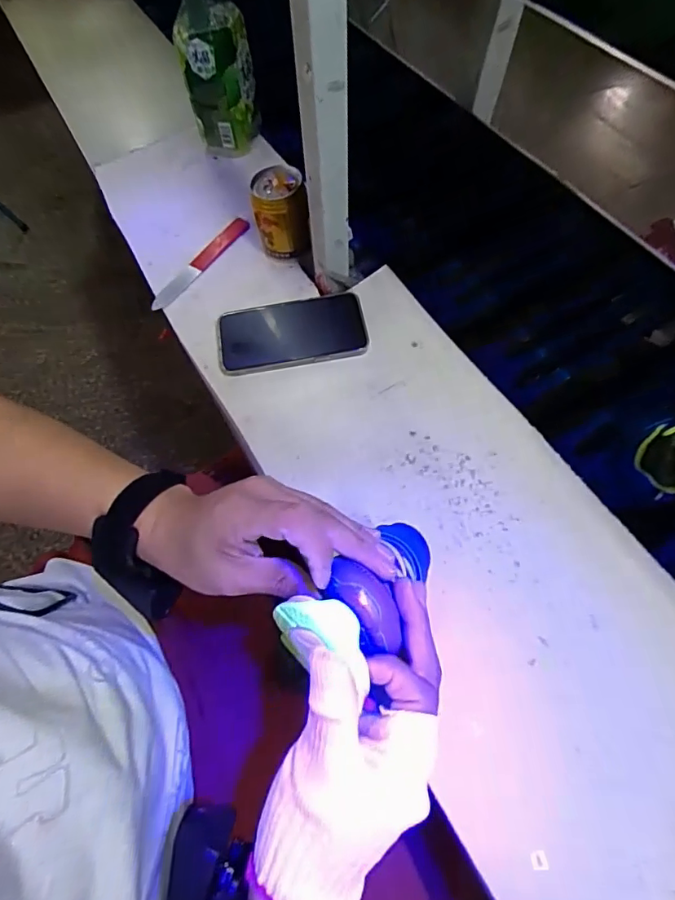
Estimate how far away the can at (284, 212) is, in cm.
58.7
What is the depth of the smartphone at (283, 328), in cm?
55.6
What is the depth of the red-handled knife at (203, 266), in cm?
62.1
